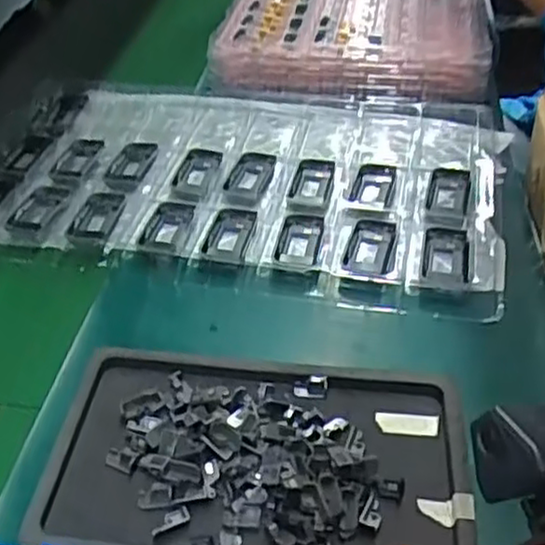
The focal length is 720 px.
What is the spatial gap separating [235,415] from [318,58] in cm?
48.3

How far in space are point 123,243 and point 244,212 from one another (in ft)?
0.363

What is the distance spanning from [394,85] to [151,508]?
1.857 ft

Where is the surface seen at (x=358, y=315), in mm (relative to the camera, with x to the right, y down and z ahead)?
(66, 34, 558)

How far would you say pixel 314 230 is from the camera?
2.086 feet

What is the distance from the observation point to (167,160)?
2.322ft

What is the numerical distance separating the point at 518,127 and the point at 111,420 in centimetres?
93.2

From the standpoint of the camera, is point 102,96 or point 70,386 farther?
point 102,96

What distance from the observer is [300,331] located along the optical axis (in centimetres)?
54.4

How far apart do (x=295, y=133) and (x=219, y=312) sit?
0.257m

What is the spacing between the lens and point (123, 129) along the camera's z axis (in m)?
0.750

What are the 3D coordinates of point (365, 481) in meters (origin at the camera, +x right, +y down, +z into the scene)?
(0.054, 0.122, 0.421)

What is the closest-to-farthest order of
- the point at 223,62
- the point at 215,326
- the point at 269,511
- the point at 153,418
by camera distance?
1. the point at 269,511
2. the point at 153,418
3. the point at 215,326
4. the point at 223,62

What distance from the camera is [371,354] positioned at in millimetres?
530

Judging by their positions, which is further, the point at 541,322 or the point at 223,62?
the point at 223,62

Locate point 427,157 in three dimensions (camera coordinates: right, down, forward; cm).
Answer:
(15.3, -11.4, 72.8)

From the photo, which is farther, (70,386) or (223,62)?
(223,62)

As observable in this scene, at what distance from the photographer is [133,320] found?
1.834 feet

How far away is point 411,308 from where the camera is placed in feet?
1.839

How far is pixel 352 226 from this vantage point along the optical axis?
638 millimetres

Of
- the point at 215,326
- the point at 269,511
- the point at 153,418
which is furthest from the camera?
the point at 215,326

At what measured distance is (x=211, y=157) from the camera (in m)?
0.712

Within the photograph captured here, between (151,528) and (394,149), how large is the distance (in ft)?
1.550
